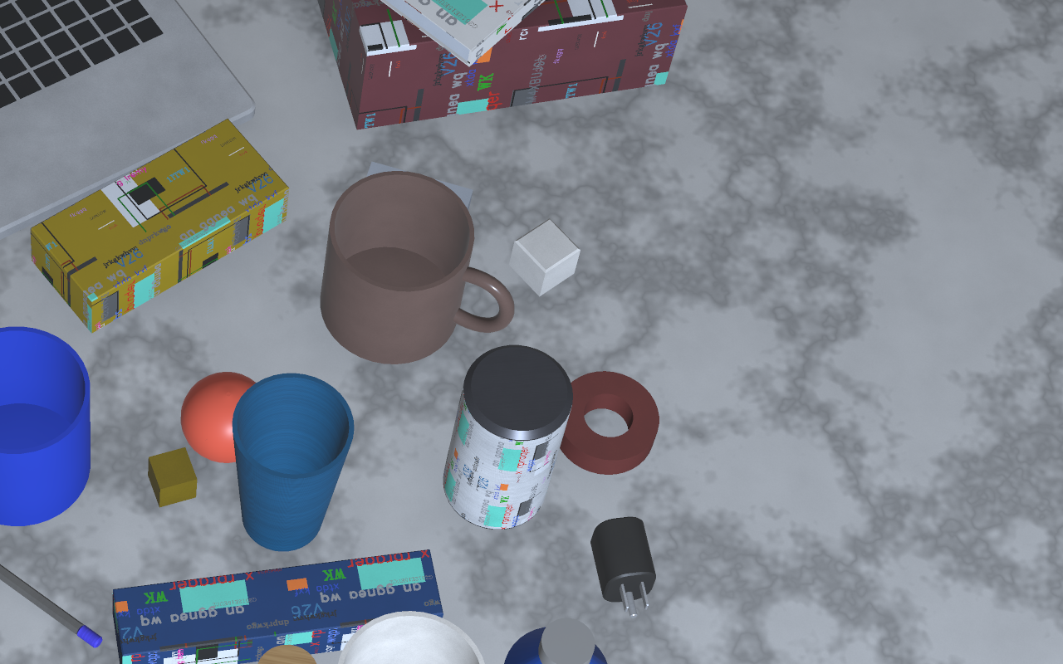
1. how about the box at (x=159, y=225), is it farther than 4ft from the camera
yes
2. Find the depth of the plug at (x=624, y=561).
5.4ft
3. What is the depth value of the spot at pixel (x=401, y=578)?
5.3ft
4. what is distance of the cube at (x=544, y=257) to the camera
5.8ft
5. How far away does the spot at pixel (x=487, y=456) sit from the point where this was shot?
5.3ft
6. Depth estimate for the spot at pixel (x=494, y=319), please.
5.7ft
